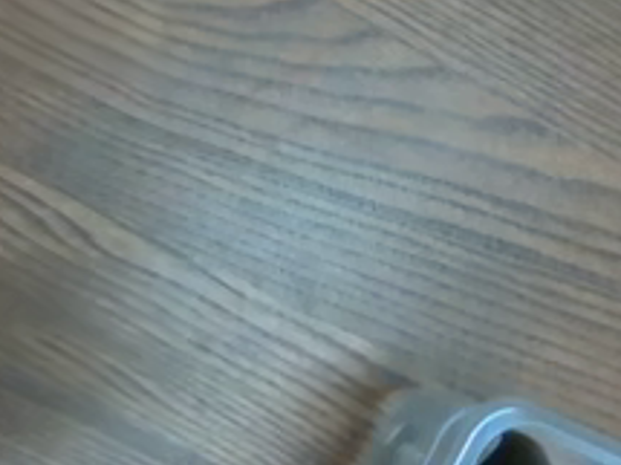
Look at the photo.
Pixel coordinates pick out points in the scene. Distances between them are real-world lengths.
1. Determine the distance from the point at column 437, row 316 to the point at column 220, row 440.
I get 105 millimeters.
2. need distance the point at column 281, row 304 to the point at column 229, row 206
They're about 46 millimeters apart.
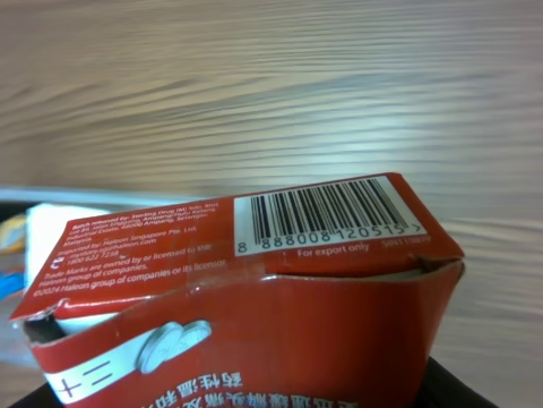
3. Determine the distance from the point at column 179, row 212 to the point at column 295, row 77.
I get 281 millimeters.
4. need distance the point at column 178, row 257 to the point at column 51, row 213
They're about 327 millimeters apart.
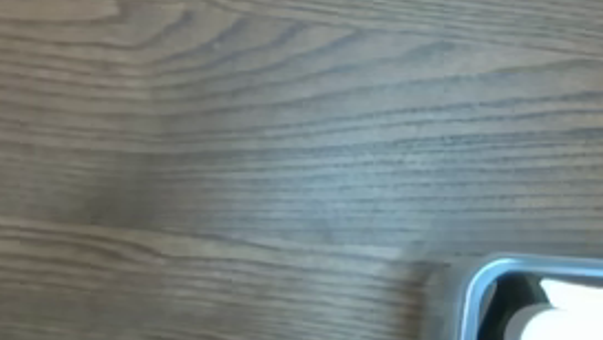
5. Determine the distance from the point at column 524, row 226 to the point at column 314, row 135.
I get 128 millimeters.
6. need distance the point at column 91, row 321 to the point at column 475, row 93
They're about 242 millimeters apart.
